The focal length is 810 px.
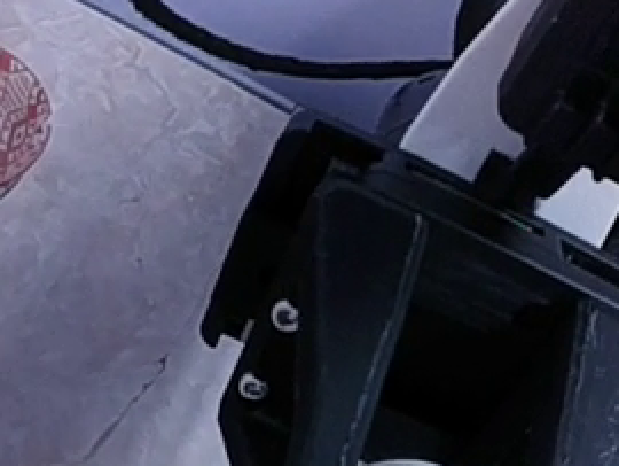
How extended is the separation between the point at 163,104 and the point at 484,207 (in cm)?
37.7

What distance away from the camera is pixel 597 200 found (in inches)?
6.74

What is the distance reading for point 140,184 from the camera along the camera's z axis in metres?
0.452

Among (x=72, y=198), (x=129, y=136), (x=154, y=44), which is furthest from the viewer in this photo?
(x=154, y=44)

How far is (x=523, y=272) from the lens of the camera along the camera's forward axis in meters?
0.155

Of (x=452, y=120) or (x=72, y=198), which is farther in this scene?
(x=72, y=198)

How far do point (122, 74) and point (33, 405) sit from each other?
9.89 inches

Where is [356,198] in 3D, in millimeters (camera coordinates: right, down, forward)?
(9, -6, 151)

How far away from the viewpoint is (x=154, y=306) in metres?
0.399

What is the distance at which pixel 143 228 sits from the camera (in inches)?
17.03

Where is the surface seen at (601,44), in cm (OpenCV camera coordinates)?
(4.6, -3.1, 12.1)

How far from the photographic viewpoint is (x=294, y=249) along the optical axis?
0.153 metres

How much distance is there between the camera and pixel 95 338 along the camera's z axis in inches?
14.59

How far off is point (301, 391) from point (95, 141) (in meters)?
0.361

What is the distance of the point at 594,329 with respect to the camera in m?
0.147

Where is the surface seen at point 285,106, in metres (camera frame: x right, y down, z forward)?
(-0.017, -0.090, 0.572)

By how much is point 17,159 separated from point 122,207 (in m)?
0.074

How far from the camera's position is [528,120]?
0.450 feet

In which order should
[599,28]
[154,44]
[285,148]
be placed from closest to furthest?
1. [599,28]
2. [285,148]
3. [154,44]

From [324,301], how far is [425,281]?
3.2 cm

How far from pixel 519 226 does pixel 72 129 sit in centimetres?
34.7

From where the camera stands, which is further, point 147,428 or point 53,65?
point 53,65

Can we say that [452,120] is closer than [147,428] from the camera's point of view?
Yes
